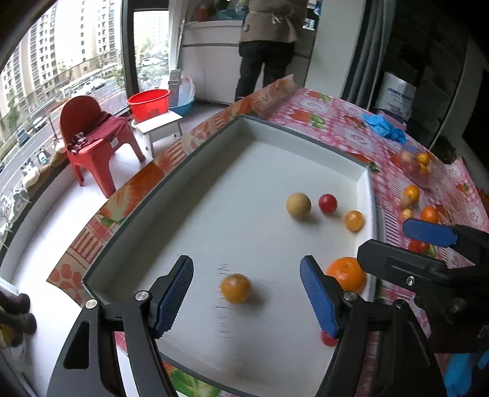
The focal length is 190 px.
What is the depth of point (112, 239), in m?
0.123
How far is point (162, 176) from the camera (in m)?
0.194
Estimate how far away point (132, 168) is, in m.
1.006
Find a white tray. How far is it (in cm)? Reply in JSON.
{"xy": [218, 211], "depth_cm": 18.7}
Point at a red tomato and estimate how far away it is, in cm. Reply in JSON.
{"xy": [328, 204], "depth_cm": 19.5}
